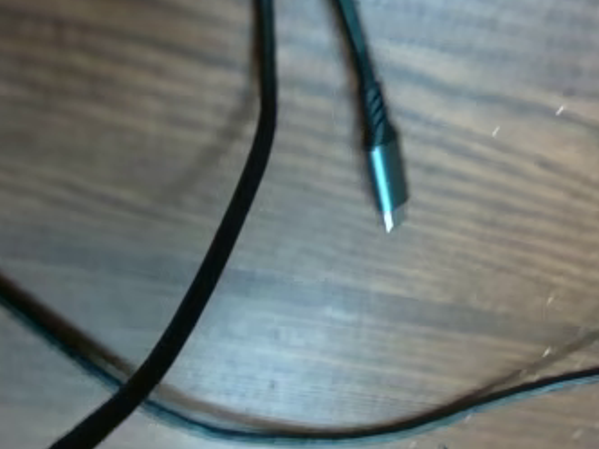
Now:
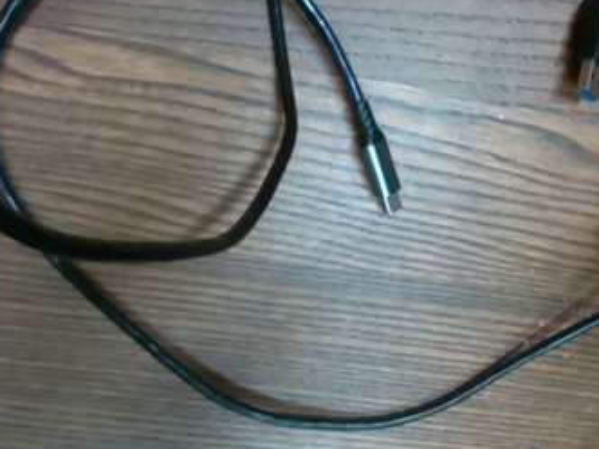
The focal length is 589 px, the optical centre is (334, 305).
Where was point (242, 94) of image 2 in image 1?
[201, 49]
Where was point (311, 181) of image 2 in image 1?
[291, 176]
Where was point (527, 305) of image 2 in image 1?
[535, 333]
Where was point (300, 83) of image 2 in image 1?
[288, 40]
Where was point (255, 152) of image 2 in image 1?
[217, 131]
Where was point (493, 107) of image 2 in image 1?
[554, 96]
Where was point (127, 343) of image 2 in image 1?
[49, 347]
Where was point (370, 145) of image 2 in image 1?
[376, 147]
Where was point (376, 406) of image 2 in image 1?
[341, 423]
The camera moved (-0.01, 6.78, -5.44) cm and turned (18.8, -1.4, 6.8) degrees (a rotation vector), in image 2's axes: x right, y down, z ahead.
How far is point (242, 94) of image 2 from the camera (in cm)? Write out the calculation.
In image 1: (201, 49)
Lens distortion: small
Corrected for the turn = (201, 49) rotated by (-18.8, 1.4, -6.8) degrees = (210, 272)
Disparity in y = 272 - 94 = 178 px
Pixels from centre = 272 - 305 = -33 px
Depth = (focal length * move down - pixels from centre * move ahead) / disparity = (589 * 6.78 - (-33) * (-5.44)) / 178 = (3993.42 - 179.52) / 178 = 3813.9 / 178 = 21.4 cm
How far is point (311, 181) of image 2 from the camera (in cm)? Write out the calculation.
In image 1: (291, 176)
Lens distortion: small
Corrected for the turn = (291, 176) rotated by (-18.8, 1.4, -6.8) degrees = (303, 376)
Disparity in y = 376 - 181 = 195 px
Pixels from centre = 376 - 305 = 71 px
Depth = (focal length * move down - pixels from centre * move ahead) / disparity = (589 * 6.78 - 71 * (-5.44)) / 195 = (3993.42 - (-386.24)) / 195 = 4379.66 / 195 = 22.5 cm
